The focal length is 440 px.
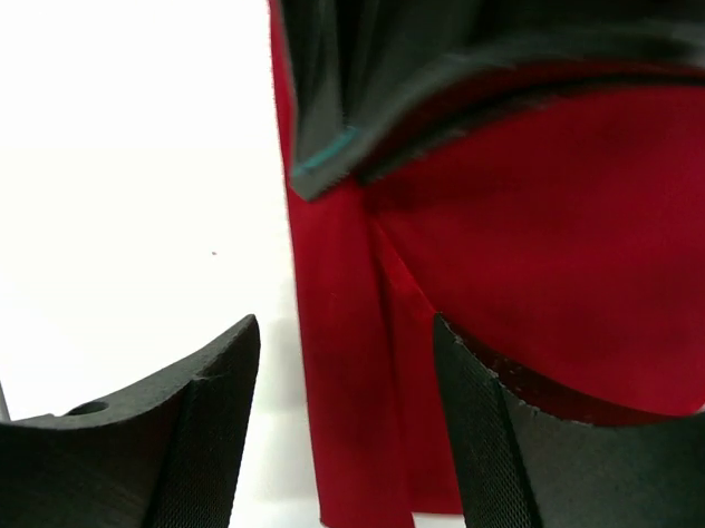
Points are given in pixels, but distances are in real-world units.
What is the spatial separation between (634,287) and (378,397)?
0.108 metres

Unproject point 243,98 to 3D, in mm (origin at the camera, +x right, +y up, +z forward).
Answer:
(-39, 60, 157)

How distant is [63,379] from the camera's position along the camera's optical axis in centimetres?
16.8

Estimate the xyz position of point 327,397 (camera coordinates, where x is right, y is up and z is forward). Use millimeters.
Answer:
(-10, -51, 166)

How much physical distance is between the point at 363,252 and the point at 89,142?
0.107 meters

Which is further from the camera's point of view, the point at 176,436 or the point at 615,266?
the point at 615,266

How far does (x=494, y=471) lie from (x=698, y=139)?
0.149 meters

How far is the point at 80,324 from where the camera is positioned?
0.165 m

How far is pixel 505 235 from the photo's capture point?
16.5 cm

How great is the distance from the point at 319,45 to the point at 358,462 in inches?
5.82

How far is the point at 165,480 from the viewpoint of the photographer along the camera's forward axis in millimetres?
74

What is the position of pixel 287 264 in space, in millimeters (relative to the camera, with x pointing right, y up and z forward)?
(-25, 0, 167)

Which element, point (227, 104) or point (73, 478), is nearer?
point (73, 478)

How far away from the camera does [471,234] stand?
6.47 inches

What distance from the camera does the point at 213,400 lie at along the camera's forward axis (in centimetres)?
9.6

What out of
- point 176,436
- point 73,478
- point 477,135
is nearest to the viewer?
point 73,478

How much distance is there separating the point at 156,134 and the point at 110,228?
0.039 m

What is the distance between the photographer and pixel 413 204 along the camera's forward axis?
0.162 m

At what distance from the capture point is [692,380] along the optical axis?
0.565 feet

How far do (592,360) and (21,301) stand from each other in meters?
0.224

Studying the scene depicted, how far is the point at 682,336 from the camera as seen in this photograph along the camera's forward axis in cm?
17.1

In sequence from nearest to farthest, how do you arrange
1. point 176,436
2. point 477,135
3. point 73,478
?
point 73,478 → point 176,436 → point 477,135
